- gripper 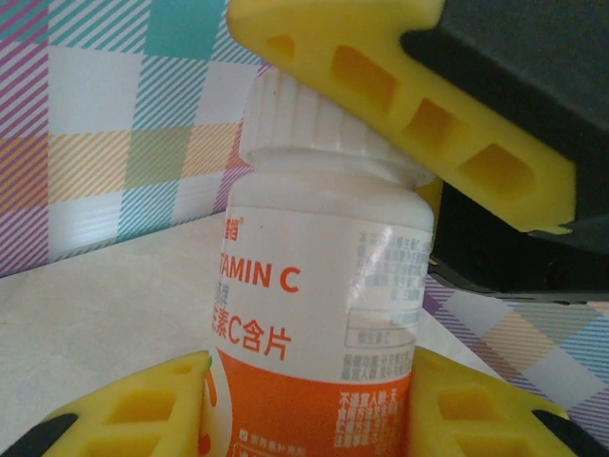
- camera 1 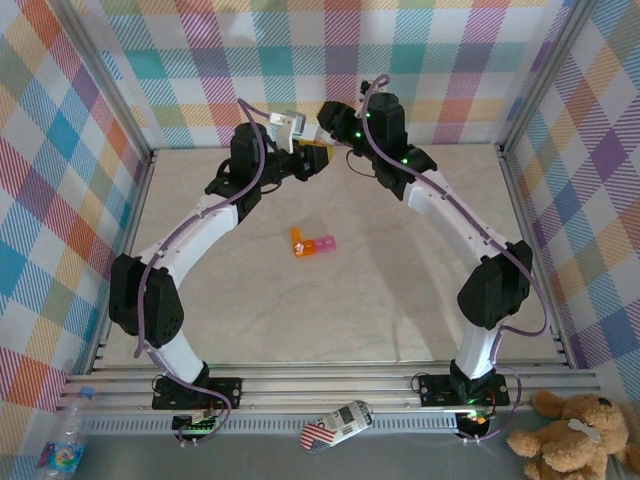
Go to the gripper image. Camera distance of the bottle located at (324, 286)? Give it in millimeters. 67
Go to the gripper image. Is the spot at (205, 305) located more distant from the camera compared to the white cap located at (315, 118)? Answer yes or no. yes
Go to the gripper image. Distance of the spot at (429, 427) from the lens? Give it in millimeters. 67
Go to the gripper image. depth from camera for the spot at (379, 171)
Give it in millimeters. 71
